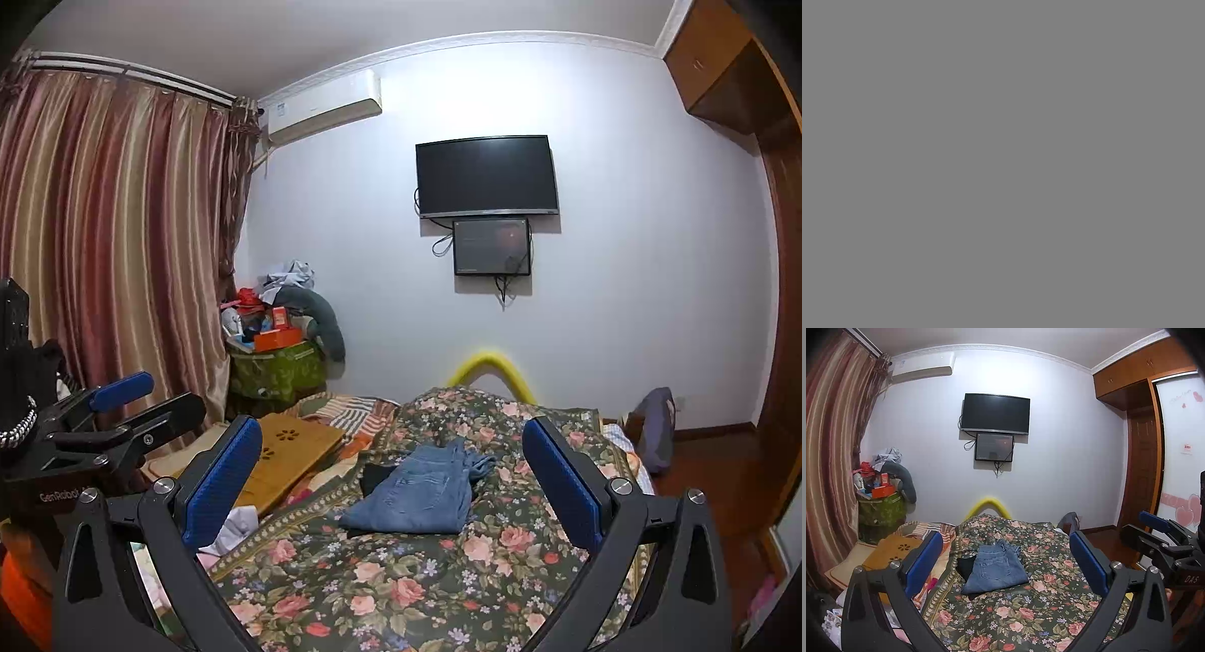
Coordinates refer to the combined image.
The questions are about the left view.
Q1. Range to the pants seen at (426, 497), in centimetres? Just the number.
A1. 53.5

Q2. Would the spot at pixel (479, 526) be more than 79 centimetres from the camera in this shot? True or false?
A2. False

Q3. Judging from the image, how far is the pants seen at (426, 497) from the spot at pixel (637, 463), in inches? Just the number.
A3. 22.6

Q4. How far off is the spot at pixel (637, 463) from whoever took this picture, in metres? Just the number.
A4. 0.576

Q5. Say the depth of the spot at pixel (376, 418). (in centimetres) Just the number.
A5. 118.2

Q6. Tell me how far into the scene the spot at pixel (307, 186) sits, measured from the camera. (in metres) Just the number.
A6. 1.913

